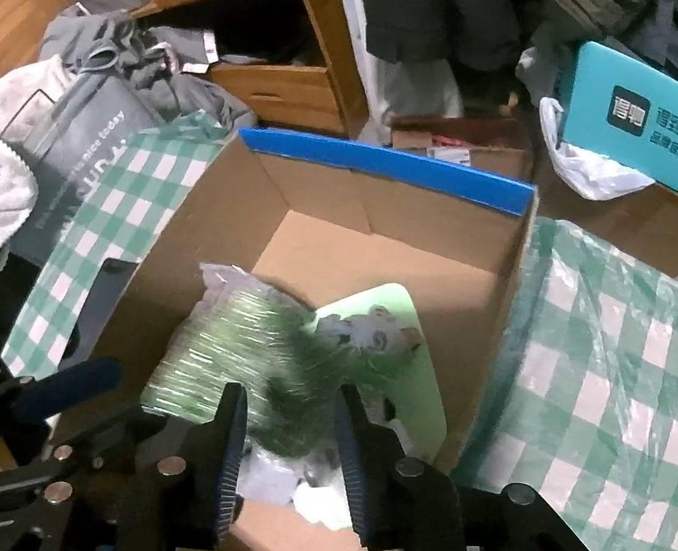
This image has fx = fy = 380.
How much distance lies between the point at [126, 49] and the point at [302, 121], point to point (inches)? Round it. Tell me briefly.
Straight-line distance, the point at [126, 49] to the point at [302, 121]: 18 inches.
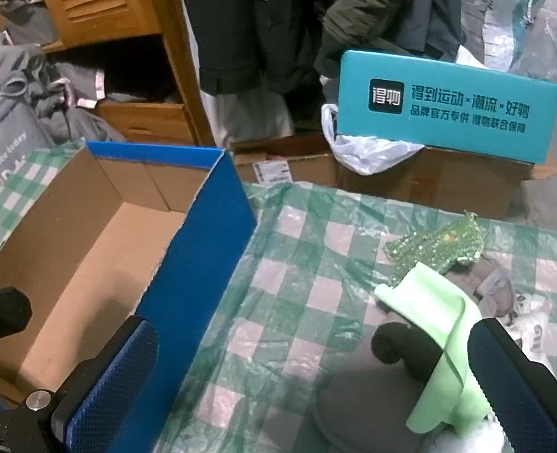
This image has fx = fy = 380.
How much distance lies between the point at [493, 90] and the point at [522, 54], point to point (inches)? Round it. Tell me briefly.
Straight-line distance, the point at [493, 90] to the point at [522, 54]: 4 inches.
